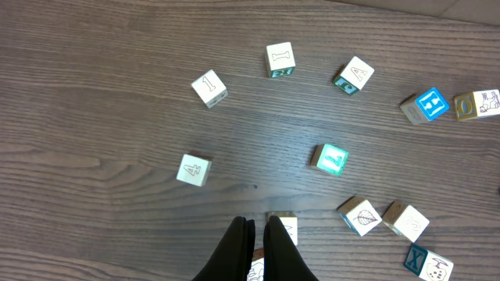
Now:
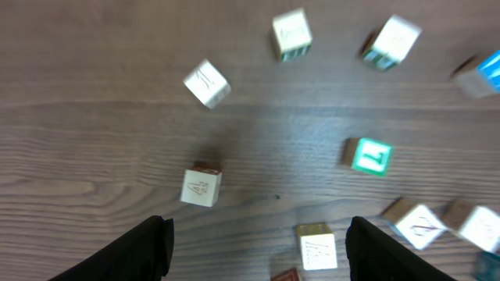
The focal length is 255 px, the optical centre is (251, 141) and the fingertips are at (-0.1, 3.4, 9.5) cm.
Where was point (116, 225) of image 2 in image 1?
[114, 197]
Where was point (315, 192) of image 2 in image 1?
[286, 185]
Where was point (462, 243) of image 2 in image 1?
[397, 238]
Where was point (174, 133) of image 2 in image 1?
[176, 124]
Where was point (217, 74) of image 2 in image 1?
[219, 81]
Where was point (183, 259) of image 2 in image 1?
[170, 232]
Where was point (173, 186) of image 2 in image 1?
[169, 169]
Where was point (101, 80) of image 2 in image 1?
[120, 74]
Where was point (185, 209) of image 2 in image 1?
[177, 190]
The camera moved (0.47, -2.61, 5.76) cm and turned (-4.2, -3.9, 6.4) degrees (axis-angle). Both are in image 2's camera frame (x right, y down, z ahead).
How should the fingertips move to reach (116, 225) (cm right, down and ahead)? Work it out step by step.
In image 1: (114, 197)
Lens distortion: small
Without the rotation = (114, 197) rotated by (4.2, 3.9, -6.4) degrees = (143, 189)
Parallax in y = 189 - 225 = -36 px
Pixels from centre = 189 - 141 = 48 px
Depth = (focal length * move down - pixels from centre * move ahead) / parallax = (255 * (-2.61) - 48 * 5.76) / (-36) = (-665.55 - 276.48) / (-36) = -942.03 / (-36) = 26.2 cm
Right of the camera ~ -14.1 cm
Down from the camera ~ 8.8 cm
From the fingertips = (right, down, depth) - fingertips = (-14.1, 8.8, 26.2) - (-0.1, 3.4, 9.5) = (-14.0, 5.4, 16.7) cm
If I closed now, would that point be between the fingertips? no
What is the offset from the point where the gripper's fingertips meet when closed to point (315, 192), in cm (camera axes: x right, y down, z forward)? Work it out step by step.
In image 1: (286, 185)
Lens distortion: small
Without the rotation = (286, 185) rotated by (4.2, 3.9, -6.4) degrees = (307, 161)
Parallax in y = 161 - 192 = -31 px
Pixels from centre = 161 - 141 = 20 px
Depth = (focal length * move down - pixels from centre * move ahead) / parallax = (255 * (-2.61) - 20 * 5.76) / (-31) = (-665.55 - 115.2) / (-31) = -780.75 / (-31) = 25.2 cm
Right of the camera = (x - centre x) * depth / focal length = (315 - 251) * 25.2 / 255 = 6.3 cm
Down from the camera = (y - centre y) * depth / focal length = (192 - 141) * 25.2 / 255 = 5.0 cm
From the fingertips = (right, down, depth) - fingertips = (6.3, 5.0, 25.2) - (-0.1, 3.4, 9.5) = (6.4, 1.6, 15.7) cm
If I closed now, would that point be between the fingertips? no
